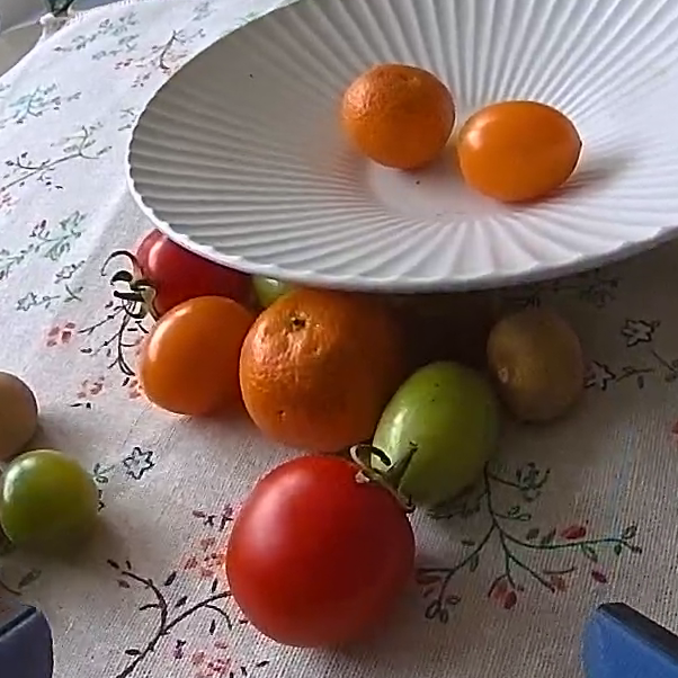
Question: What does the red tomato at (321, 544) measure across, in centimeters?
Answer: ~3.7 centimeters

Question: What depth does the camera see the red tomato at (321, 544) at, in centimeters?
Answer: ~16.3 centimeters

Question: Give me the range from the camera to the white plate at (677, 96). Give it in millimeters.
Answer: ~237 millimeters

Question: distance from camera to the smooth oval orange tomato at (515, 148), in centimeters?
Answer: ~23.4 centimeters

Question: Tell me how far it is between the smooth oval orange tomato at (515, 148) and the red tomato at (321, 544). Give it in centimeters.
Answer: ~13.8 centimeters

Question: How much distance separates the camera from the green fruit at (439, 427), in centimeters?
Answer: ~18.4 centimeters

